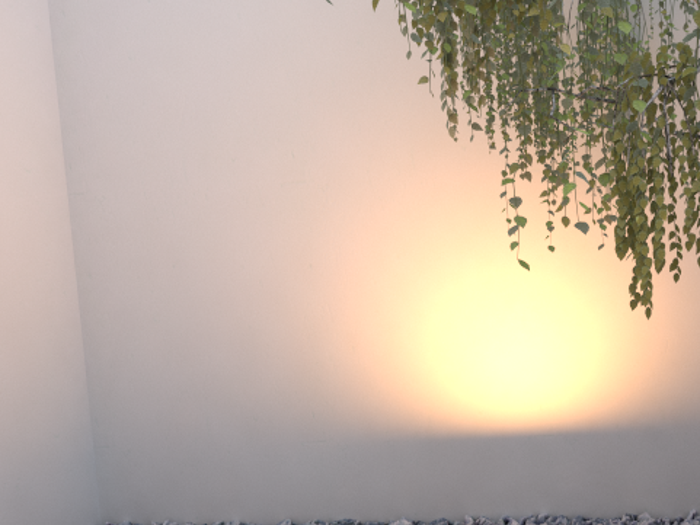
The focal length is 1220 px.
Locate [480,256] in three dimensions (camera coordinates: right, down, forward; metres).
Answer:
(0.42, -0.02, 4.06)

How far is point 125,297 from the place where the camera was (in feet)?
15.0

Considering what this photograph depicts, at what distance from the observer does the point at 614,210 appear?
3861 millimetres

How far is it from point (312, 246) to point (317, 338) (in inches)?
12.1

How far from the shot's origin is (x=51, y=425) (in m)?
4.49

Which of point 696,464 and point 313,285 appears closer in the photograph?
point 696,464

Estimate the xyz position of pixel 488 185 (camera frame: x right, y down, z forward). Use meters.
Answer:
(0.43, -0.25, 4.02)

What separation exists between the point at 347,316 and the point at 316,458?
1.66ft

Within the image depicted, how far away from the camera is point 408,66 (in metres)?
4.09

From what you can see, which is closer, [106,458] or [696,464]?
[696,464]

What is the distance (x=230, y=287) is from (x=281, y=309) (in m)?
0.19

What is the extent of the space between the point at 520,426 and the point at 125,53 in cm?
182

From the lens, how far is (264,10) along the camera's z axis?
4.27 m

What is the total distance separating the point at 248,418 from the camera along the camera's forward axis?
14.6 ft

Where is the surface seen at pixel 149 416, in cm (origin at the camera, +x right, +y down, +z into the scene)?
(-65, 54, 458)

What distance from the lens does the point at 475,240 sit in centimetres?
406

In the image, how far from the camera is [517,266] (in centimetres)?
401

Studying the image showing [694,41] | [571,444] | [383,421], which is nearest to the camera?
[694,41]

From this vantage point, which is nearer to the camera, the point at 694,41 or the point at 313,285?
the point at 694,41

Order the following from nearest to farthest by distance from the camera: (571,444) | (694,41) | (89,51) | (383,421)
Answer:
1. (694,41)
2. (571,444)
3. (383,421)
4. (89,51)

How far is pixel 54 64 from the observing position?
15.0ft

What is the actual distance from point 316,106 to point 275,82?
159 mm

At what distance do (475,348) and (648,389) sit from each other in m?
0.59
